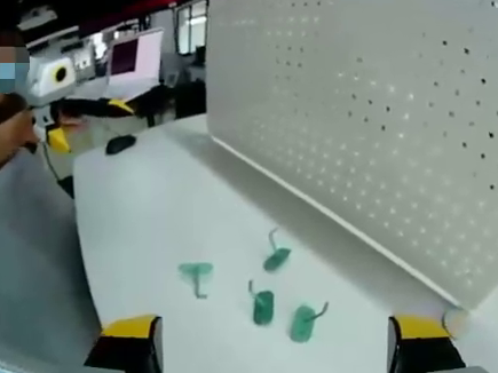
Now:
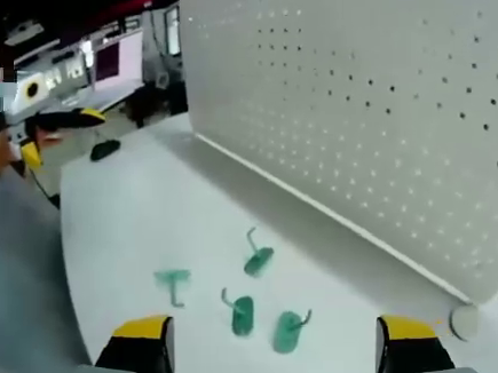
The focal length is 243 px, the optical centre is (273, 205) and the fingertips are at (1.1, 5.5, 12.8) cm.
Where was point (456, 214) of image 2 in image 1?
[452, 228]
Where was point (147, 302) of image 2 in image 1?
[168, 293]
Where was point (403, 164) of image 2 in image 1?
[407, 180]
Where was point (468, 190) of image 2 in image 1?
[464, 208]
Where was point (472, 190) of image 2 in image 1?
[467, 208]
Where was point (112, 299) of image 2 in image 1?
[133, 289]
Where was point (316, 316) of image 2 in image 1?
[330, 309]
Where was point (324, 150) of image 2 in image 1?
[338, 163]
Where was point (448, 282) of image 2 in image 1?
[442, 287]
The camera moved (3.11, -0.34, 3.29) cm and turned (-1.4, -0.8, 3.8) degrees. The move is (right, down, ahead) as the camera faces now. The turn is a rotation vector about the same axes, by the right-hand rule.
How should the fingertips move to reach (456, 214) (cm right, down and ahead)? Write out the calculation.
In image 1: (452, 228)
Lens distortion: too large to triangulate
Estimated depth ≈ 20.8 cm
Right of the camera ≈ 19.7 cm
Down from the camera ≈ 0.9 cm
Offset = (right, down, depth) − fingertips = (19.7, 0.9, 20.8) − (1.1, 5.5, 12.8) = (18.6, -4.6, 8.0) cm
Between the fingers? no
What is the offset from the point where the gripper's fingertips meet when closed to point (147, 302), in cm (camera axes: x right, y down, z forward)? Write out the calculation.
In image 1: (168, 293)
Lens distortion: too large to triangulate
Estimated depth ≈ 24.2 cm
Right of the camera ≈ -15.0 cm
Down from the camera ≈ 11.4 cm
Offset = (right, down, depth) − fingertips = (-15.0, 11.4, 24.2) − (1.1, 5.5, 12.8) = (-16.1, 5.9, 11.4) cm
Between the fingers? no
